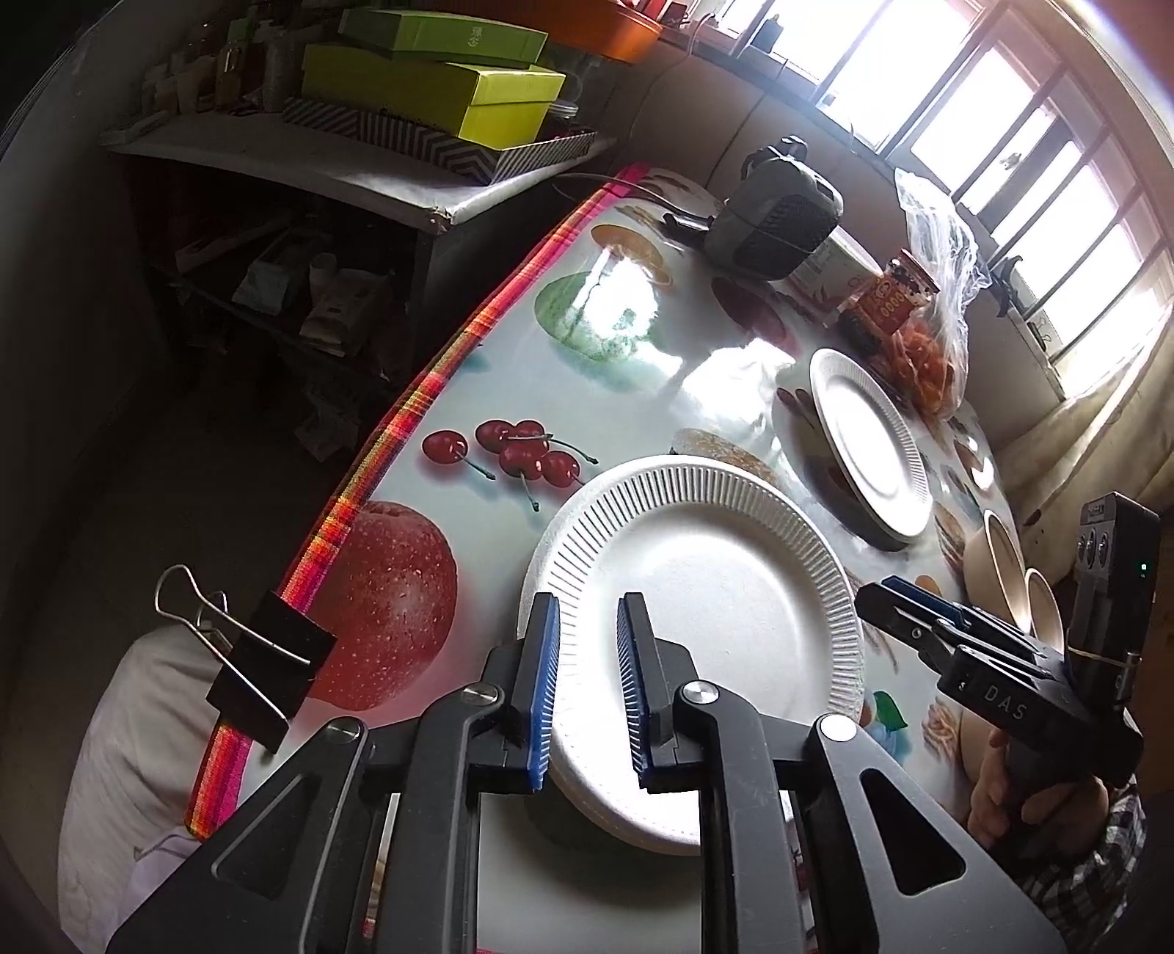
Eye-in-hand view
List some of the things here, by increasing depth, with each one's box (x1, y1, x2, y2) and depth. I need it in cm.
- black binder clip: [154, 564, 335, 751], 12.0 cm
- white paper plate: [518, 456, 863, 854], 20.9 cm
- black white striped box: [282, 98, 596, 185], 30.9 cm
- white paper plate: [810, 349, 933, 543], 33.2 cm
- paper cup: [308, 252, 338, 305], 46.9 cm

